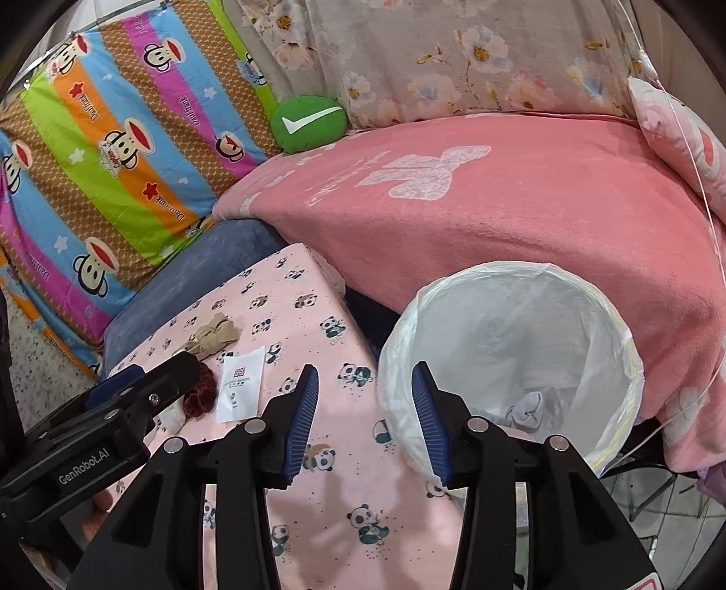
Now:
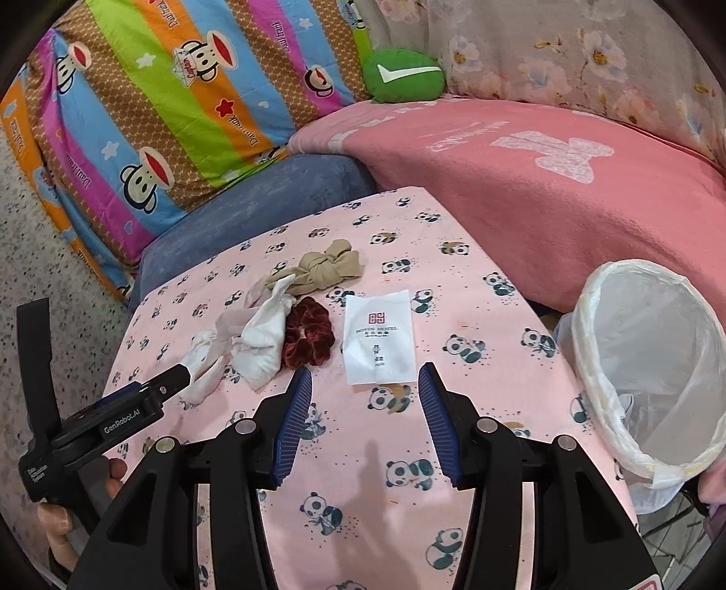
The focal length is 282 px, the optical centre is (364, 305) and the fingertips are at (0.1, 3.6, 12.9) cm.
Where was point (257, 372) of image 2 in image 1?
[171, 421]
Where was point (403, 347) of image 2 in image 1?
[251, 392]
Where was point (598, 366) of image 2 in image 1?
[392, 392]
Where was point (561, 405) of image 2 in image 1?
[365, 428]
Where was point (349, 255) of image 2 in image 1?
[224, 325]
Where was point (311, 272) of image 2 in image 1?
[201, 343]
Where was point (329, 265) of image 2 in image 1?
[212, 335]
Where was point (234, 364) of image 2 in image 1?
[159, 417]
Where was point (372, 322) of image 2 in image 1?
[236, 376]
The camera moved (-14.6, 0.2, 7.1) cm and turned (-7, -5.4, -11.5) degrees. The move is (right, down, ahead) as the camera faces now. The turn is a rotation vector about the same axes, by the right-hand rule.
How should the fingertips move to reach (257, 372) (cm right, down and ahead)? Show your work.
Same point in image 1: (171, 421)
Lens distortion: too large to triangulate
Depth ≈ 25.1 cm
Right of the camera ≈ -10.3 cm
Down from the camera ≈ 6.4 cm
Offset = (right, down, depth) − fingertips = (-10.3, 6.4, 25.1) − (0.1, 3.6, 12.9) = (-10.4, 2.8, 12.2) cm
Between the fingers? no
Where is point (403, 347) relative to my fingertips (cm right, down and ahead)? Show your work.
Same point in image 1: (251, 392)
Lens distortion: too large to triangulate
Depth ≈ 23.6 cm
Right of the camera = (x − centre x) × depth / focal length = (403 − 364) × 23.6 / 282 = 3.3 cm
Down from the camera = (y − centre y) × depth / focal length = (347 − 305) × 23.6 / 282 = 3.5 cm
Offset = (right, down, depth) − fingertips = (3.3, 3.5, 23.6) − (0.1, 3.6, 12.9) = (3.2, -0.1, 10.7) cm
Between the fingers? no
